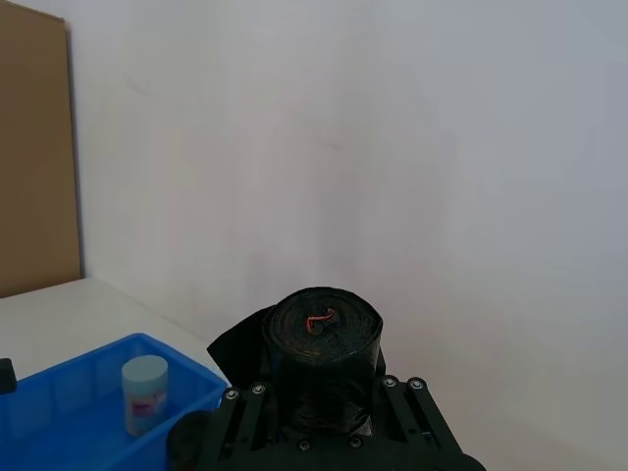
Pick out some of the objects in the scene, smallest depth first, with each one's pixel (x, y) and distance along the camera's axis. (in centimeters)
- white plastic bottle: [144, 379]; 42.6 cm
- blue plastic bin: [68, 415]; 45.9 cm
- brown cardboard box: [39, 240]; 75.1 cm

